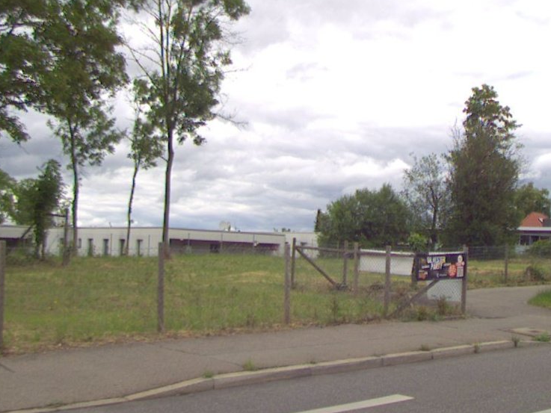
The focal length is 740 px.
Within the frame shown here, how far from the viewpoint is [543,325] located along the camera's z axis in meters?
13.2

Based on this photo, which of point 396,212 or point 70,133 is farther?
point 396,212

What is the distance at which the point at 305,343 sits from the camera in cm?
1023

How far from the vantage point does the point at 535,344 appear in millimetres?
11194

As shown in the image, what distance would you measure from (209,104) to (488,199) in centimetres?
3293

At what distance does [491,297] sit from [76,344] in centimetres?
1206

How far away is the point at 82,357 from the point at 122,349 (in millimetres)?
683

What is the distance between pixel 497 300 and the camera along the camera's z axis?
17.9 m

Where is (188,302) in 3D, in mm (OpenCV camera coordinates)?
(-1718, 1860, 14902)

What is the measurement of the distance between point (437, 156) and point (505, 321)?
1870 inches

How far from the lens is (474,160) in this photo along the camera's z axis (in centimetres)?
5775

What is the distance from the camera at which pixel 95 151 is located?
3972 centimetres

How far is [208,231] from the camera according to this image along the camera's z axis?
62648 millimetres

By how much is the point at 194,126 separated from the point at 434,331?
22.3m

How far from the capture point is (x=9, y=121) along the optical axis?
24380 millimetres

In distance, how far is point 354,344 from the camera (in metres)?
10.1

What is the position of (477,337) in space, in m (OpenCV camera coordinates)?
(3.10, 1.93, 11.14)

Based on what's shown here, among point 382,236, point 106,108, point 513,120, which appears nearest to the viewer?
point 106,108

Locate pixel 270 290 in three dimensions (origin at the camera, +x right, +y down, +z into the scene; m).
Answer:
(-0.10, 1.83, 16.79)

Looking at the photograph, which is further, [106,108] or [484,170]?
[484,170]

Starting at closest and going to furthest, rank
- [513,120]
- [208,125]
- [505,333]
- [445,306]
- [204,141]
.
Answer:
1. [505,333]
2. [445,306]
3. [204,141]
4. [208,125]
5. [513,120]

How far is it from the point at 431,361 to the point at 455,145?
53276 millimetres
